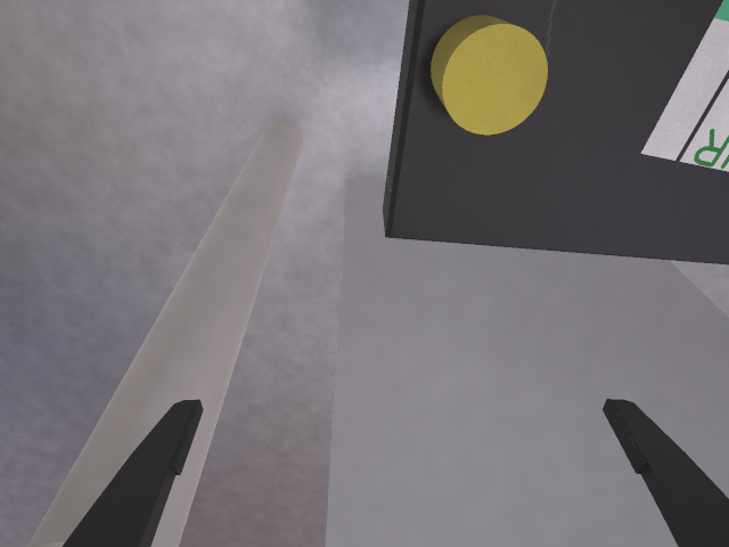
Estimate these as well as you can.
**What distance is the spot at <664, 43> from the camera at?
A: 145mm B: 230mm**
A: 145mm

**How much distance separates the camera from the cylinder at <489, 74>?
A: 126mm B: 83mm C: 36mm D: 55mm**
A: 126mm

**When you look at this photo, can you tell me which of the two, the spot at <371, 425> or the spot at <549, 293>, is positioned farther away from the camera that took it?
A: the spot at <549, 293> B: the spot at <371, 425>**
A: the spot at <549, 293>

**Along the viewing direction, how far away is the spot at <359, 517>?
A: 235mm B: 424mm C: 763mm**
B: 424mm

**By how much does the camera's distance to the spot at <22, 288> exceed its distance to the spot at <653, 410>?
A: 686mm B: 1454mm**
A: 686mm

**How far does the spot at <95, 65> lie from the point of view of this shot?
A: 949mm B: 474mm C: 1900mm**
A: 949mm

